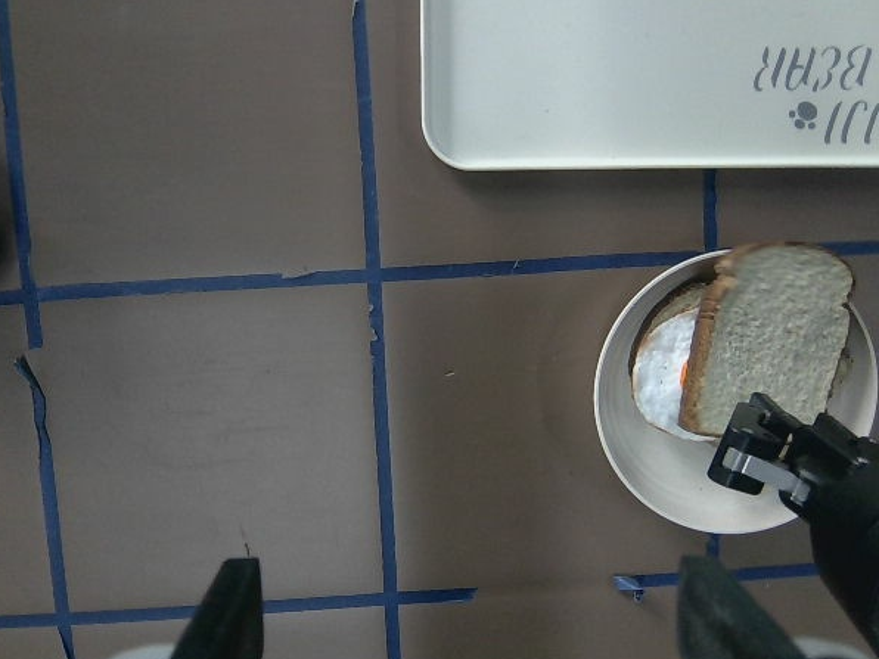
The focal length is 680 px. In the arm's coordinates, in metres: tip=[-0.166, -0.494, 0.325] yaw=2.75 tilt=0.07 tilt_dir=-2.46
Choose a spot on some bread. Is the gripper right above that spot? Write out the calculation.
Bread: pixel (772, 323)
Spot straight below the gripper: (416, 387)
Error right in the image ≈ 0.234 m
Error up in the image ≈ 0.042 m
Image right, in the arm's axes = (cos(yaw), sin(yaw)) = (cos(2.75), sin(2.75)) = (-0.924, 0.382)
Image up, in the arm's axes = (-sin(yaw), cos(yaw)) = (-0.382, -0.924)
Move = error right × image right + error up × image up = 0.234 × (-0.924, 0.382) + 0.042 × (-0.382, -0.924) = (-0.232, 0.051) m
New position = tip + move = (-0.166, -0.494) + (-0.232, 0.051) = (-0.398, -0.443) m
Length of the move = √((-0.232)² + 0.051²) = 0.238 m
Lined up (within 0.02 m)? 0.238 ≥ 0.02, so no
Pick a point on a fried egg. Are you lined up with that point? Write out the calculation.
Fried egg: pixel (661, 363)
Spot straight below the gripper: (416, 387)
Error right in the image ≈ 0.168 m
Error up in the image ≈ 0.016 m
Image right, in the arm's axes = (cos(yaw), sin(yaw)) = (cos(2.75), sin(2.75)) = (-0.924, 0.382)
Image up, in the arm's axes = (-sin(yaw), cos(yaw)) = (-0.382, -0.924)
Move = error right × image right + error up × image up = 0.168 × (-0.924, 0.382) + 0.016 × (-0.382, -0.924) = (-0.161, 0.049) m
New position = tip + move = (-0.166, -0.494) + (-0.161, 0.049) = (-0.327, -0.445) m
Length of the move = √((-0.161)² + 0.049²) = 0.168 m
Lined up (within 0.02 m)? 0.168 ≥ 0.02, so no
